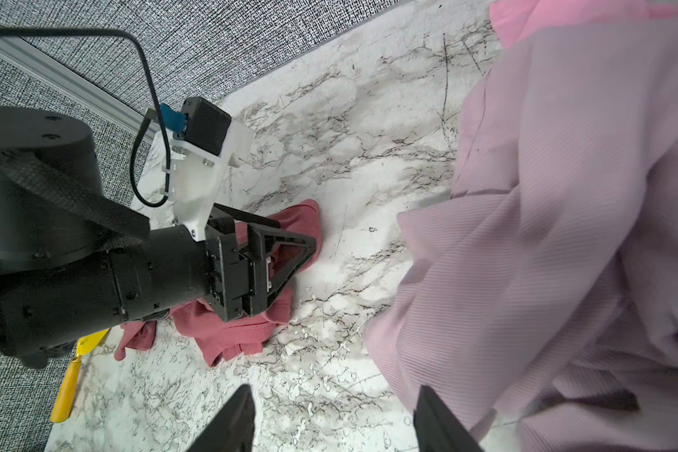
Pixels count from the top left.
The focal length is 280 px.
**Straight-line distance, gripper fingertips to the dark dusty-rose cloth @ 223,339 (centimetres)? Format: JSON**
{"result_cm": 26}

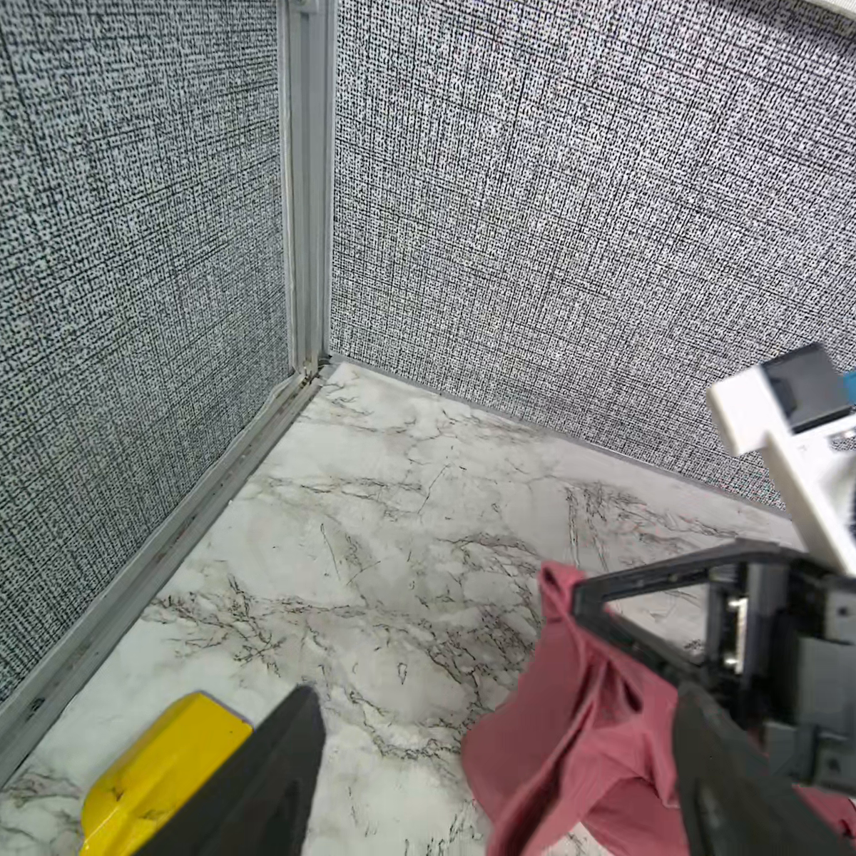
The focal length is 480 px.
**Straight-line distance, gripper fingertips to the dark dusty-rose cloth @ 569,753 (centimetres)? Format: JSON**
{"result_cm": 17}

